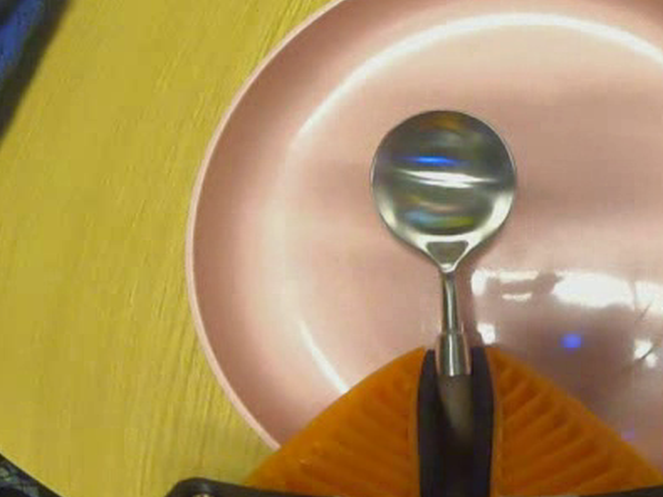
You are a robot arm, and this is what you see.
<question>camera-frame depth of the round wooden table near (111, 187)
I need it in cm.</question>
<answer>23.0 cm</answer>
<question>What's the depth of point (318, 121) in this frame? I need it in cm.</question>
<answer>18.7 cm</answer>
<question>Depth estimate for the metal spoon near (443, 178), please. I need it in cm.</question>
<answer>15.4 cm</answer>
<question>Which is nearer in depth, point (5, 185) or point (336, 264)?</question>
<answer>point (336, 264)</answer>
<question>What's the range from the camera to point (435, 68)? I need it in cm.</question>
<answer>17.8 cm</answer>
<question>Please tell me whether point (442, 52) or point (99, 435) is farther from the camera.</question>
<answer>point (99, 435)</answer>
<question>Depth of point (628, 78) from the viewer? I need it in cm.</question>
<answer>15.3 cm</answer>
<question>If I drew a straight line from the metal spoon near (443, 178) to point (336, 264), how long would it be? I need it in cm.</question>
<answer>4.9 cm</answer>
